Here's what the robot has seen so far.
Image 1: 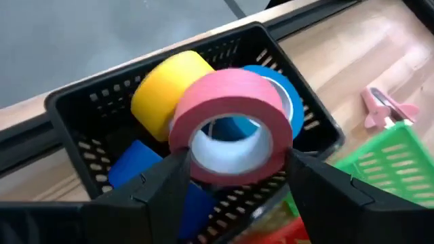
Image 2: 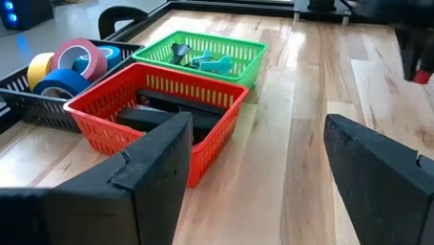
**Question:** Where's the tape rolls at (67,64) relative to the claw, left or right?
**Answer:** left

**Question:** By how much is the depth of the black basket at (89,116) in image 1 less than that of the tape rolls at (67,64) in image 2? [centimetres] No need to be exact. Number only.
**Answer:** 24

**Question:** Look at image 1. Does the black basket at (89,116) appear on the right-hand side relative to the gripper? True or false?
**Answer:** false

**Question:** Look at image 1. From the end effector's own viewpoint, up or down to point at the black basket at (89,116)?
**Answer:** up

